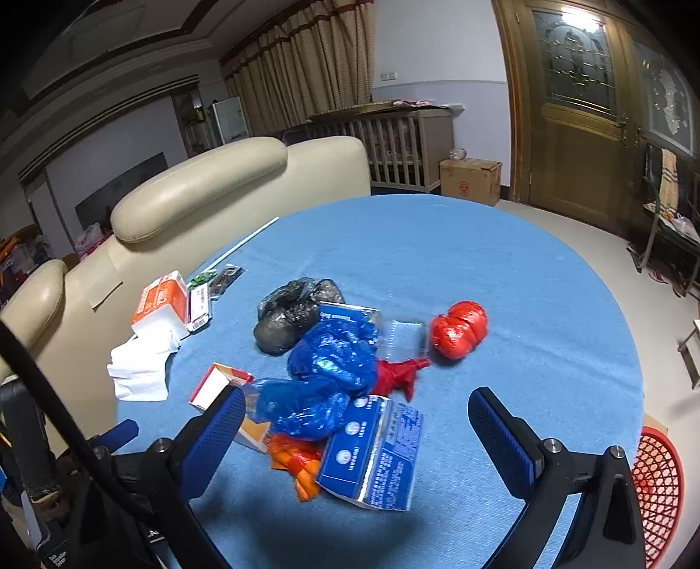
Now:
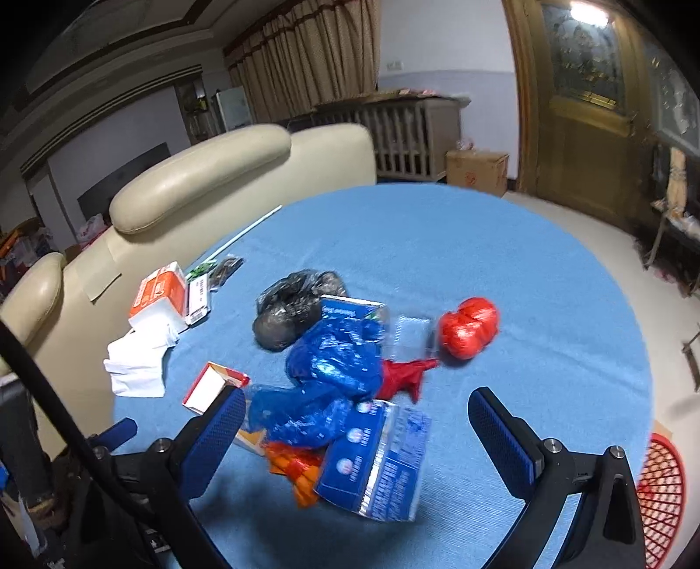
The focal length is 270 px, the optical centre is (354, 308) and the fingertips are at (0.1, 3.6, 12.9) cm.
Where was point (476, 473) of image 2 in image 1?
[469, 465]
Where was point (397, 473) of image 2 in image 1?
[393, 464]
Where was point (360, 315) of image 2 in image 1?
[356, 319]
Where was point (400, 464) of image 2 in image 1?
[395, 455]
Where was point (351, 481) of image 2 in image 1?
[349, 470]
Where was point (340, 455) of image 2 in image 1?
[339, 447]
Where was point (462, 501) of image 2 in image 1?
[456, 492]
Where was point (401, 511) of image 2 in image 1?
[397, 500]
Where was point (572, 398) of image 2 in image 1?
[561, 394]
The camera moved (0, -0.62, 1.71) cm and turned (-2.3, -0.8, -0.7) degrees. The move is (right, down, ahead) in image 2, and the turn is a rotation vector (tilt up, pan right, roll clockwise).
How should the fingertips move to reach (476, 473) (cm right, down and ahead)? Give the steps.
In image 1: (469, 465)
Lens distortion: too large to triangulate
Depth by eye ≈ 17.0 cm
Right of the camera ≈ 9.8 cm
Down from the camera ≈ 13.2 cm
Offset = (right, down, depth) − fingertips = (9.8, 13.2, 17.0) − (0.1, 3.6, 12.9) = (9.7, 9.6, 4.1) cm
Between the fingers? no
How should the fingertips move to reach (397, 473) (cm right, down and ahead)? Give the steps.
In image 1: (393, 464)
Lens distortion: too large to triangulate
Depth by eye ≈ 15.5 cm
Right of the camera ≈ 2.9 cm
Down from the camera ≈ 11.1 cm
Offset = (right, down, depth) − fingertips = (2.9, 11.1, 15.5) − (0.1, 3.6, 12.9) = (2.8, 7.5, 2.6) cm
Between the fingers? no
